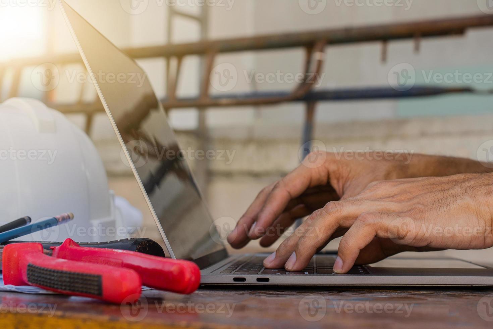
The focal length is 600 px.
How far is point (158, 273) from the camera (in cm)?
31.9
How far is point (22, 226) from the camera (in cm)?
41.7
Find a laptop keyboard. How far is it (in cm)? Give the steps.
Location: (310, 269)
Edges: (224, 269), (366, 269)
Span in pixels = 366 − 224 = 142 px
True span ≈ 10.5 cm
Depth = focal length × true span ÷ span in pixels = 600 × 10.5 ÷ 142 = 44.4 cm
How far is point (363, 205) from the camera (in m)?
0.425
